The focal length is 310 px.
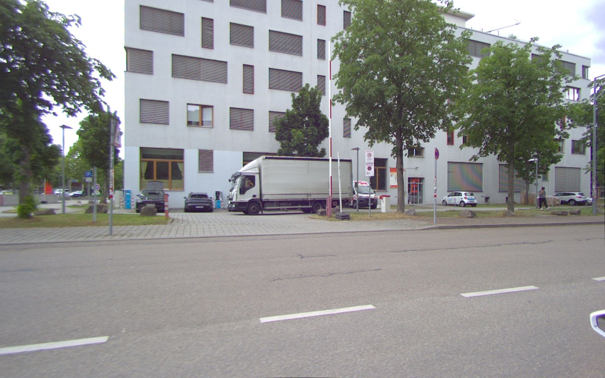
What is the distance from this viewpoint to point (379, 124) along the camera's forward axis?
694 inches

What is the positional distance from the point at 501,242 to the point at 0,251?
11.9 metres

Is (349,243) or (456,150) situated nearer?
(349,243)

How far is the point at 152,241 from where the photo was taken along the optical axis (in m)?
7.77

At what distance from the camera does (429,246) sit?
7.81 m

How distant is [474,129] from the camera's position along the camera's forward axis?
60.1ft

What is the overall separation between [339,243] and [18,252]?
6.80m

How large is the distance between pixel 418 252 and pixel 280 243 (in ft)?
10.8

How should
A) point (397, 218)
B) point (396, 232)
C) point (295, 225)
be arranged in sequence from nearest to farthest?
1. point (396, 232)
2. point (295, 225)
3. point (397, 218)

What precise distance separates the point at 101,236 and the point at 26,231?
2298mm

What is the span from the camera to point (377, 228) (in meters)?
10.9

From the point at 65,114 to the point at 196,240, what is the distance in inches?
369

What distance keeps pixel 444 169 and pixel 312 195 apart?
77.2 ft

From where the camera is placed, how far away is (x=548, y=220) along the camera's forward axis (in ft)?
46.0

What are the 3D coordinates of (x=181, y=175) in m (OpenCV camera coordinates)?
(-10.67, -1.29, 26.74)

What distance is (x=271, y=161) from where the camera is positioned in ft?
61.8

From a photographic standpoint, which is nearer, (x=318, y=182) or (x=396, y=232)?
(x=396, y=232)

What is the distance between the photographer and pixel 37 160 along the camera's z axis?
1983 cm

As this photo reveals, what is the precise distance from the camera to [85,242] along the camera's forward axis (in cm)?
752

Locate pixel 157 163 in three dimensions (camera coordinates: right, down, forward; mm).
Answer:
(-15329, -2803, 32176)

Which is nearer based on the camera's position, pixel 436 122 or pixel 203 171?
pixel 436 122

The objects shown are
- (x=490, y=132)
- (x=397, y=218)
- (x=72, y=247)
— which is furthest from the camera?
(x=490, y=132)

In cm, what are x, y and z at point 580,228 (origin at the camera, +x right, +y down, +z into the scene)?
(1028, 135, 1154)
